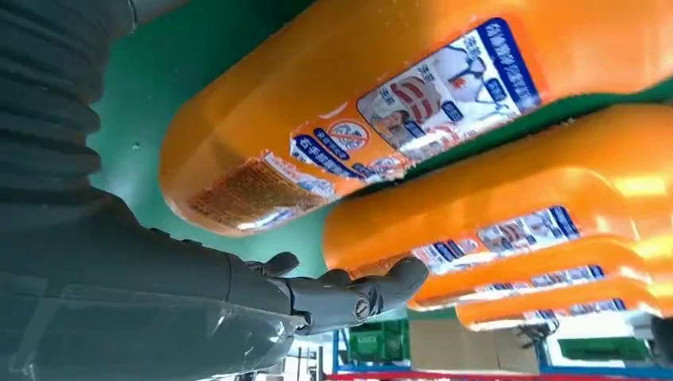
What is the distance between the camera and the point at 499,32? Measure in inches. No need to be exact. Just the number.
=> 4
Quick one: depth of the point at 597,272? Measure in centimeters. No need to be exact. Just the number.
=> 26
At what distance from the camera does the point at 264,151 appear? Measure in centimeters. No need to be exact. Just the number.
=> 14
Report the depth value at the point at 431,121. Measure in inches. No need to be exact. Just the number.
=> 5
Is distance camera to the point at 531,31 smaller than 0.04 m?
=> no
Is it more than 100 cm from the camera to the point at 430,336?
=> no
